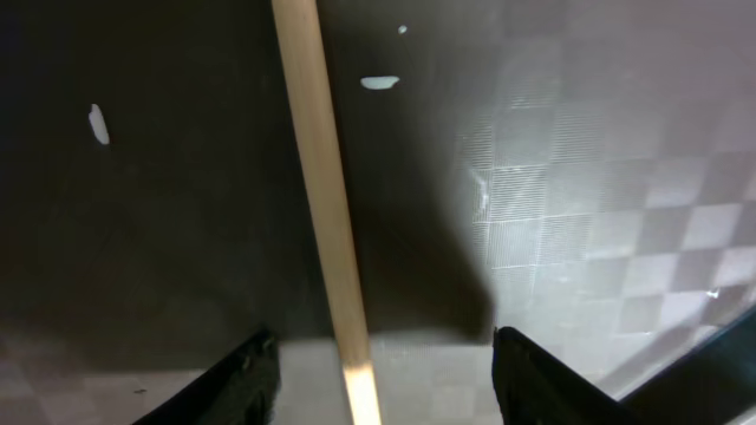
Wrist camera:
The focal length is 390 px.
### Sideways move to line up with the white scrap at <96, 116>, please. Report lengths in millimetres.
52 millimetres to the left.

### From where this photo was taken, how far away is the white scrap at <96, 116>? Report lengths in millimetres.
About 70 millimetres.

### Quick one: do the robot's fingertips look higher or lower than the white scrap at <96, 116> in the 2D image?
Lower.

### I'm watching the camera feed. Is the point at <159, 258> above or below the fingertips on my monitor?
Above.

